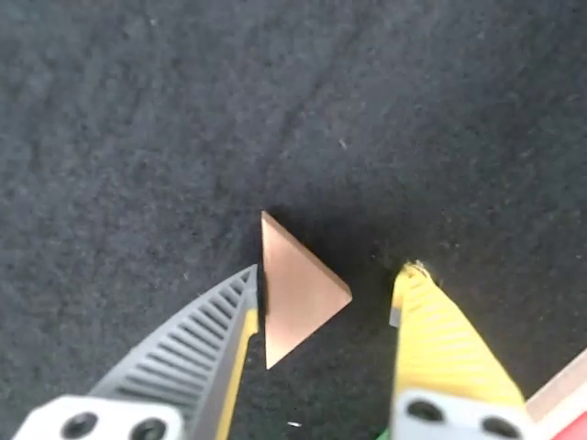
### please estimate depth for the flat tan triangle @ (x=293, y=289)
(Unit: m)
Around 0.113m.

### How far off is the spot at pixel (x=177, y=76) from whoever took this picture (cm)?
Around 10.0cm.

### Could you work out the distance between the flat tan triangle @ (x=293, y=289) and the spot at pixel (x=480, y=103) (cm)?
Around 6.7cm.

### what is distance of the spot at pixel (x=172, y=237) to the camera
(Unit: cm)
Around 11.6cm.

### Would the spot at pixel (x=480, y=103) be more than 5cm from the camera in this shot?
Yes.

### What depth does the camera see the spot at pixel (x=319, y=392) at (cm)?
Around 13.8cm.

